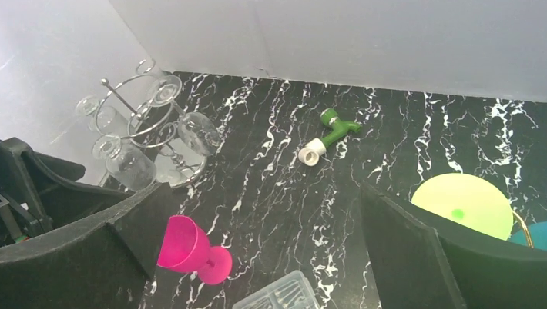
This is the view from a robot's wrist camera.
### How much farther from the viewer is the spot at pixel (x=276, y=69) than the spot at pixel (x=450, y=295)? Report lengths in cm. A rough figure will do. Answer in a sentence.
The front-to-back separation from the spot at pixel (x=450, y=295) back to the spot at pixel (x=276, y=69) is 78 centimetres.

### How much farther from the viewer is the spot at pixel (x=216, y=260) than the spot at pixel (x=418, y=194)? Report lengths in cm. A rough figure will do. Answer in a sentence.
The front-to-back separation from the spot at pixel (x=418, y=194) back to the spot at pixel (x=216, y=260) is 35 centimetres.

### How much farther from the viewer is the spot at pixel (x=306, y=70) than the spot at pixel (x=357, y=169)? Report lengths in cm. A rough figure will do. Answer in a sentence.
The front-to-back separation from the spot at pixel (x=357, y=169) back to the spot at pixel (x=306, y=70) is 13 centimetres.

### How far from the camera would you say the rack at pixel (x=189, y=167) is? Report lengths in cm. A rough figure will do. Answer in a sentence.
Along the camera's viewing axis, the rack at pixel (x=189, y=167) is 78 centimetres out.

